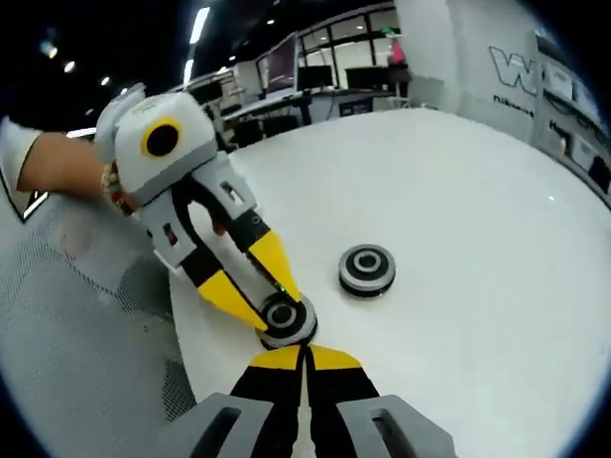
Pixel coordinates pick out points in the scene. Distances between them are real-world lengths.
Euclidean point (318, 154)–point (482, 202) ... 0.30 m.
Euclidean point (442, 265)–point (178, 273) ... 0.27 m.
Euclidean point (262, 174)–point (345, 303) ... 0.28 m.
point (318, 154) camera depth ... 0.39 m.
sensor-to-point (442, 265) distance ... 0.15 m.
depth at point (178, 273) ... 0.20 m.
which farther point (262, 174) or point (363, 276) ... Point (262, 174).
